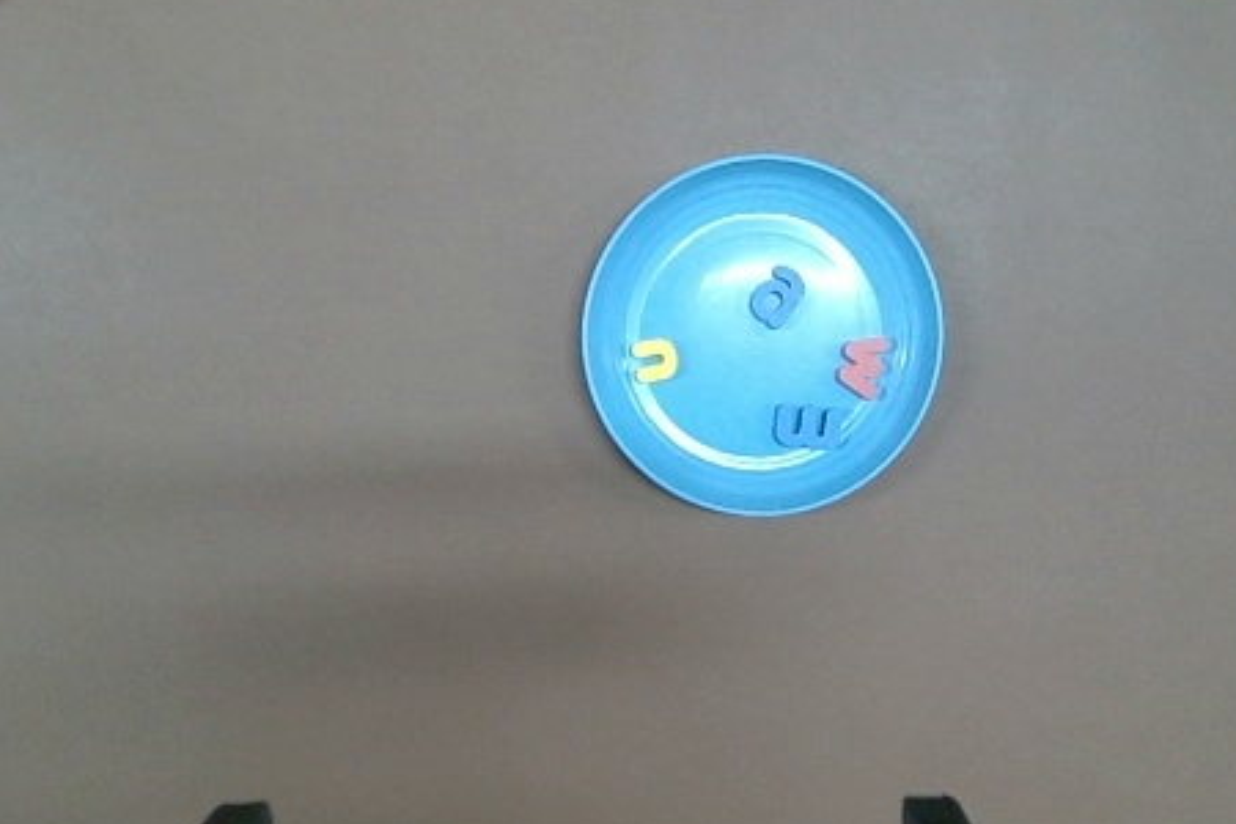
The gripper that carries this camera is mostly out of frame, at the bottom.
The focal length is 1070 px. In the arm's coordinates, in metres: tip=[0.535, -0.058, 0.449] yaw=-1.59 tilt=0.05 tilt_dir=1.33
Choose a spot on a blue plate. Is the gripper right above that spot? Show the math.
Blue plate: at (712, 465)
Where the gripper would land: (677, 452)
Gap right in the image ≈ 0.020 m
Gap up in the image ≈ -0.009 m
Image right, in the arm's axes = (cos(yaw), sin(yaw)) = (cos(-1.59), sin(-1.59)) = (-0.019, -1.000)
Image up, in the arm's axes = (-sin(yaw), cos(yaw)) = (1.000, -0.019)
Move = gap right × image right + gap up × image up = 0.020 × (-0.019, -1.000) + (-0.009) × (1.000, -0.019) = (-0.009, -0.020) m
New position = tip + move = (0.535, -0.058) + (-0.009, -0.020) = (0.526, -0.078) m
Length of the move = √((-0.009)² + (-0.020)²) = 0.022 m
Lined up (within 0.02 m)? 0.022 ≥ 0.02, so no
